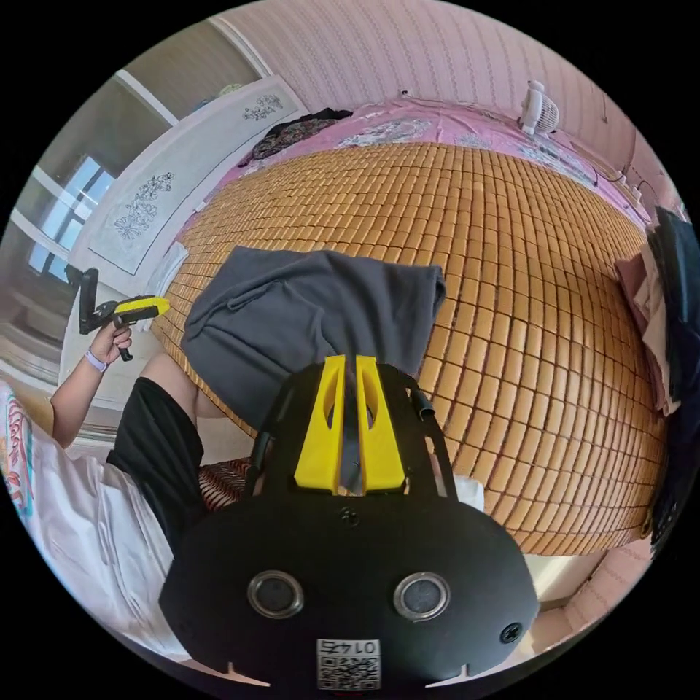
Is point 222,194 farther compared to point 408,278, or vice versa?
point 222,194

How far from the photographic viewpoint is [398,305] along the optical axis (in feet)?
0.769

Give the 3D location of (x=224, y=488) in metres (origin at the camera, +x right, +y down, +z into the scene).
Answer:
(-0.249, 0.257, 0.305)

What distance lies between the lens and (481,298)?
0.212 meters

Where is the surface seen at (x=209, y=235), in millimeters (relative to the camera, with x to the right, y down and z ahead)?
(-487, -419, 530)

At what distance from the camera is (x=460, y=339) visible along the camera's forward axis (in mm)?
211

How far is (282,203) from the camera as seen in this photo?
0.418 m

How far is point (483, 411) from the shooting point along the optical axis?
0.185m

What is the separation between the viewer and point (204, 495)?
276mm

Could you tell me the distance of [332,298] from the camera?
26.8 cm

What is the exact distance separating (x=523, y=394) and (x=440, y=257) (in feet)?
0.668

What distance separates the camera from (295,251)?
0.321 meters

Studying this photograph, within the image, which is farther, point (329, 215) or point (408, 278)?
point (329, 215)

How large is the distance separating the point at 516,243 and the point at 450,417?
27.5cm

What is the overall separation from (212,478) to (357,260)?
1.624ft

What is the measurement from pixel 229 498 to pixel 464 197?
69.5cm

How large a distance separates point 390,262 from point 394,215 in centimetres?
13.0

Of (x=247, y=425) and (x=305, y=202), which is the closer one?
(x=247, y=425)

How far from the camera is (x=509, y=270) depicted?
209 mm

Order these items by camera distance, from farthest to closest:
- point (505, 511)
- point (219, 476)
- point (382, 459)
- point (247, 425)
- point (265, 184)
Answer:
point (265, 184) → point (219, 476) → point (247, 425) → point (505, 511) → point (382, 459)

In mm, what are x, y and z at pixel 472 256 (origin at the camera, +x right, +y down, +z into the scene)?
(167, -139, 232)

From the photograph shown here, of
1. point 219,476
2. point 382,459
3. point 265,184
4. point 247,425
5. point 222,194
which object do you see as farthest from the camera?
point 222,194

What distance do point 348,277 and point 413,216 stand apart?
174 mm
